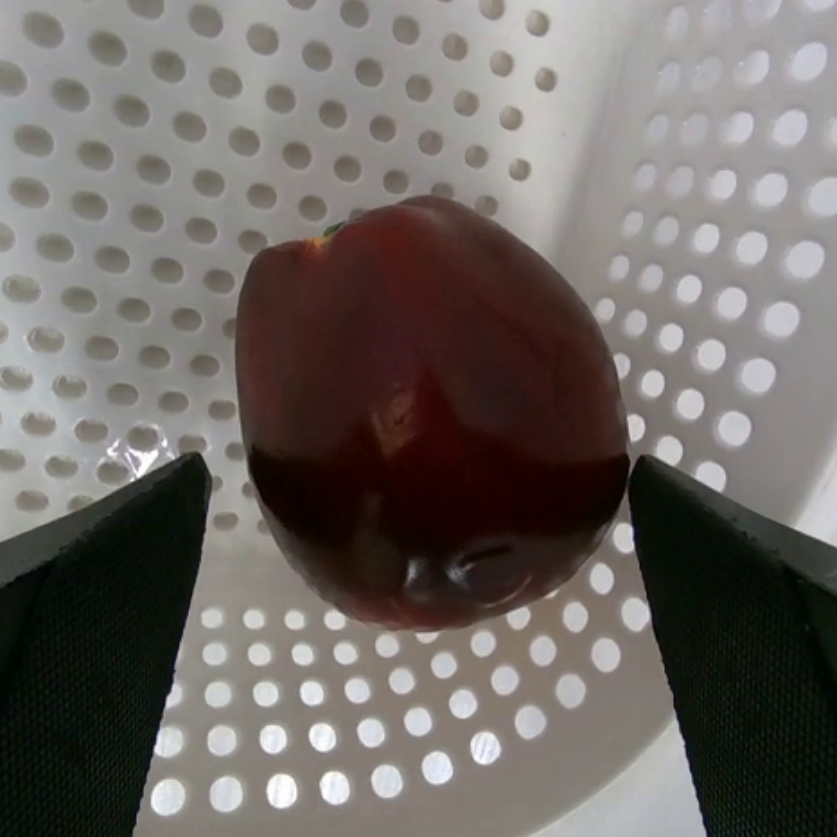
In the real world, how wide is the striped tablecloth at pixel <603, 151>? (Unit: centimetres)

striped tablecloth not found

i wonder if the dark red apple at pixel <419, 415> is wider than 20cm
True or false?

false

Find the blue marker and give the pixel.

no blue marker in view

